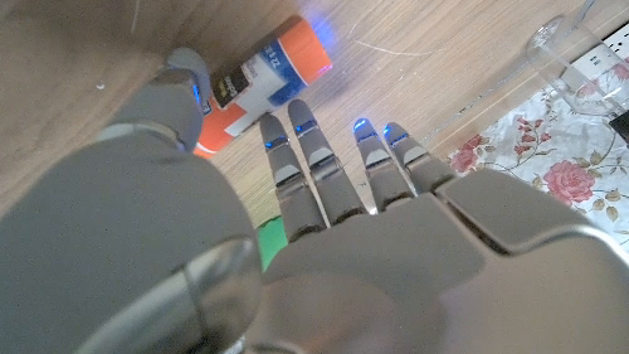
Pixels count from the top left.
<question>To slide the bottle seen at <583, 68> toward the orange cap seen at <303, 48>, which way do I push it, left or right, from the camera's view?</question>
<answer>left</answer>
<question>To carry something from the orange cap seen at <303, 48> over to the bottle seen at <583, 68>, which direction in the camera image does the arm travel, left or right?</question>
<answer>right</answer>
<question>Assuming they are the same real size, which would fill more of this camera's frame, the orange cap seen at <303, 48> or the bottle seen at <583, 68>?</question>
<answer>the orange cap</answer>
